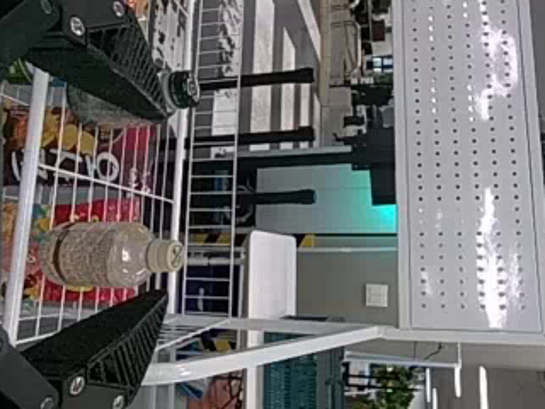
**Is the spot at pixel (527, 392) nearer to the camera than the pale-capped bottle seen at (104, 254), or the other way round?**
Comparing the pale-capped bottle seen at (104, 254) and the spot at pixel (527, 392), the smaller distance from the camera belongs to the pale-capped bottle seen at (104, 254).

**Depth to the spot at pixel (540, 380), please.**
The z-distance from the camera to the spot at pixel (540, 380) is 3.14 m.

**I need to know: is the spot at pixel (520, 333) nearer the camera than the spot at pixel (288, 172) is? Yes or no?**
Yes.

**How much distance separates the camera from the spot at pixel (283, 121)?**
Along the camera's viewing axis, the spot at pixel (283, 121) is 4.39 m out.

